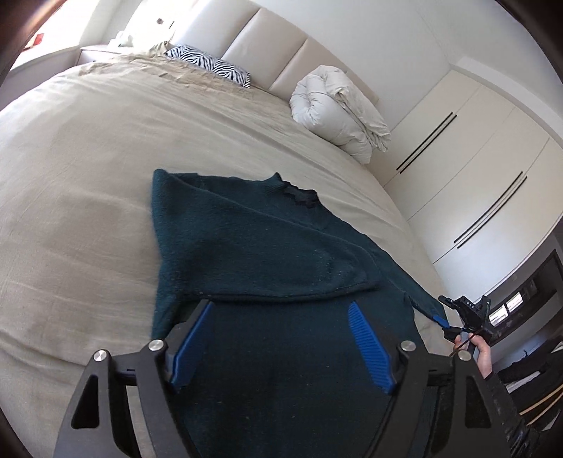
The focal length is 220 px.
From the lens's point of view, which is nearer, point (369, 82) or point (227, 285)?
point (227, 285)

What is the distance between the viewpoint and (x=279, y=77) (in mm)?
1288

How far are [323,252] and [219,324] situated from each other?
0.685 ft

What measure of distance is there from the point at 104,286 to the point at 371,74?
230.0 centimetres

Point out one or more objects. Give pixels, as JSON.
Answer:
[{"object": "padded headboard", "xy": [267, 46]}, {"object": "beige bed", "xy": [77, 197]}]

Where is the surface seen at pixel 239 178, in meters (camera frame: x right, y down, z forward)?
(-0.066, -0.102, 0.328)

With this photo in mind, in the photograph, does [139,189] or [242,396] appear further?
[139,189]

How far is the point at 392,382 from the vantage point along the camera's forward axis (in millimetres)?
56

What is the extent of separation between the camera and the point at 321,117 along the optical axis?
41.40 inches

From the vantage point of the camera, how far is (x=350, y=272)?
330 millimetres

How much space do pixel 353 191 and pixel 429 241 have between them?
1.351 m

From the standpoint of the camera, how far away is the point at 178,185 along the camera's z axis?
223 mm

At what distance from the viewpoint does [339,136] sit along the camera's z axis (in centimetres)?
115.1

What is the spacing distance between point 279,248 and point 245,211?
0.215 feet

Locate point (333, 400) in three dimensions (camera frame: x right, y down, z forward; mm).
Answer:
(52, 157, 170)

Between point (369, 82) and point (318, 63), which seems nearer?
point (318, 63)

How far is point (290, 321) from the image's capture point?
0.690 ft

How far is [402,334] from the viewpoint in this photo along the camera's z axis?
0.320 m
